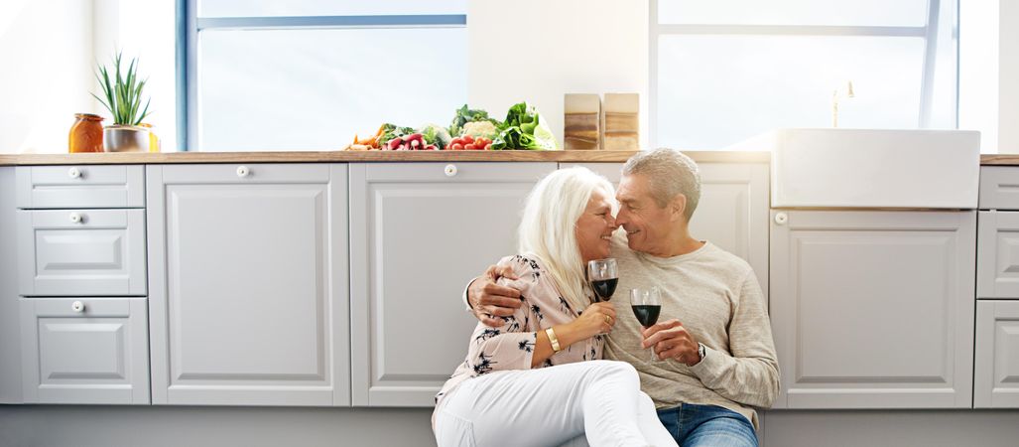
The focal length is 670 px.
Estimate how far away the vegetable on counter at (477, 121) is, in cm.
241.8
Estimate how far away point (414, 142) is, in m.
2.146
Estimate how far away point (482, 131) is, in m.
2.273
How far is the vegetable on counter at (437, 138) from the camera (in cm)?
224.0
